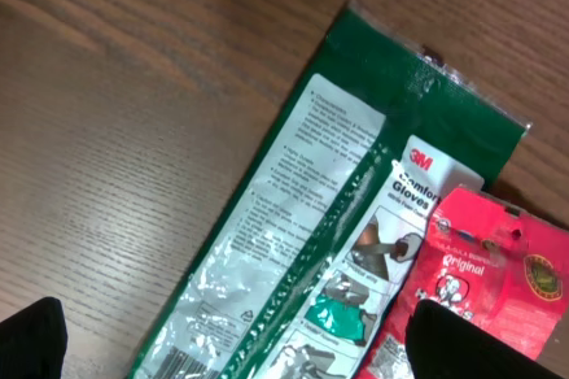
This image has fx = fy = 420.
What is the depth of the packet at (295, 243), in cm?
26.7
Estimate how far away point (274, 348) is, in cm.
27.3
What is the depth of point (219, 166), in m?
0.262
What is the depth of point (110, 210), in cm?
26.6
